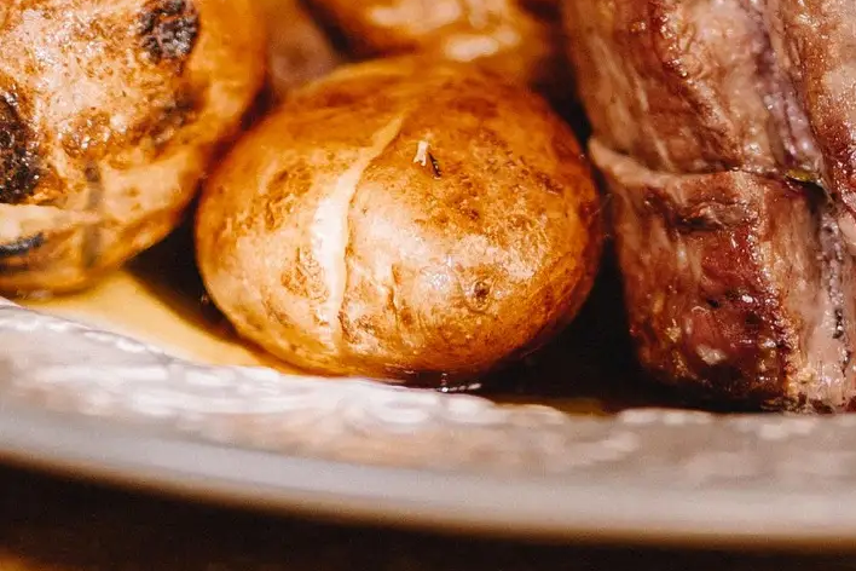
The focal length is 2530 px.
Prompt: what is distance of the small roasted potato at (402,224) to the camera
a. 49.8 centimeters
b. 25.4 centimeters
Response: b

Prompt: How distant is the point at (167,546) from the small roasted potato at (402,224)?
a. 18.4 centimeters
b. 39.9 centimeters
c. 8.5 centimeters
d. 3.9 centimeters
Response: d

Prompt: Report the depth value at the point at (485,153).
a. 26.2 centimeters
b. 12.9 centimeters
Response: a

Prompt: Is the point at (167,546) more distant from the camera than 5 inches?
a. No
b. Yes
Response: b

